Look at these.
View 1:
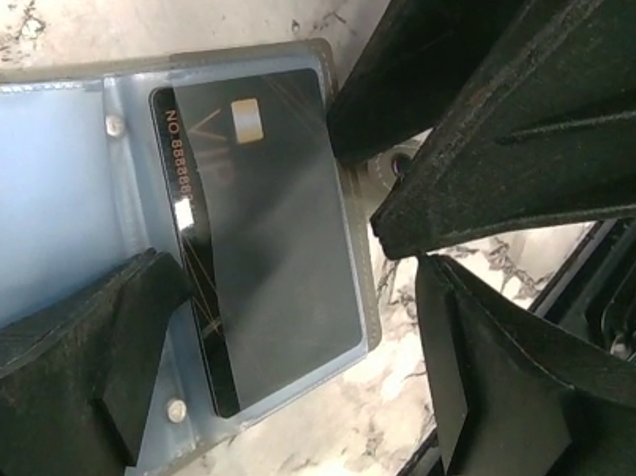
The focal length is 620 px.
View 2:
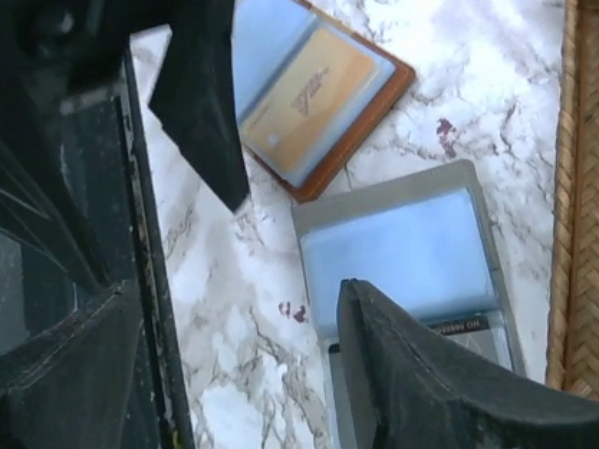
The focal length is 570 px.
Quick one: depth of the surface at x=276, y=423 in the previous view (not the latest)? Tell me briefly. About 19.0 cm.
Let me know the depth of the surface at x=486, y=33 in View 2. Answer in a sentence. Its depth is about 32.3 cm.
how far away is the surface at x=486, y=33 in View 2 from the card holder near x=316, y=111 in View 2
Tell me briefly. About 10.5 cm apart.
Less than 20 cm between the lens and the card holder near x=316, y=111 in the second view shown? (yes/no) no
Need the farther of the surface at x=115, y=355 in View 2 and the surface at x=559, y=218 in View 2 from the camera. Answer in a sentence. The surface at x=559, y=218 in View 2 is further away.
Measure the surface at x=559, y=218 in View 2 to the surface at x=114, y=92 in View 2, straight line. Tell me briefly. approx 20.7 cm
